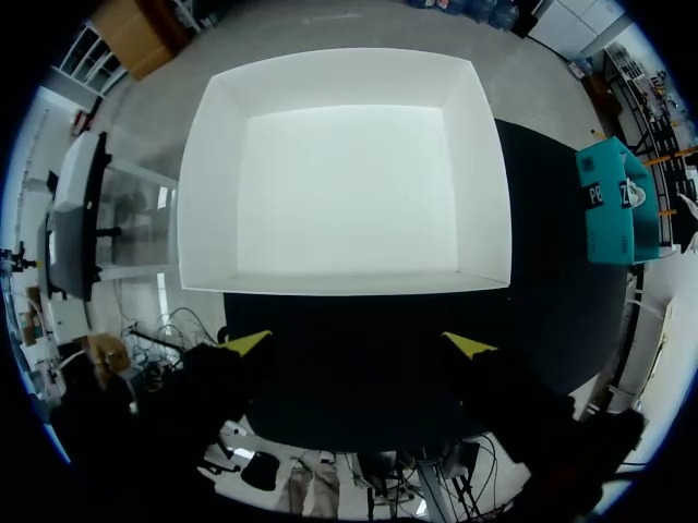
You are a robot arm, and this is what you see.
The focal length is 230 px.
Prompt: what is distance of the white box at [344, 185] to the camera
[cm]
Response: 35.0 cm

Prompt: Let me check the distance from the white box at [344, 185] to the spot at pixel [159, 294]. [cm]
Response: 159.2 cm

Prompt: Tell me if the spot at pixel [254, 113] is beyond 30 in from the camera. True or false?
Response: False

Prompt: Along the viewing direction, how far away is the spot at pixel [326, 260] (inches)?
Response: 13.9 in

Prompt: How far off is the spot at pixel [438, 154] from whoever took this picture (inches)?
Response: 13.6 in

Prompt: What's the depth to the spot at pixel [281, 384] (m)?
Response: 0.362 m

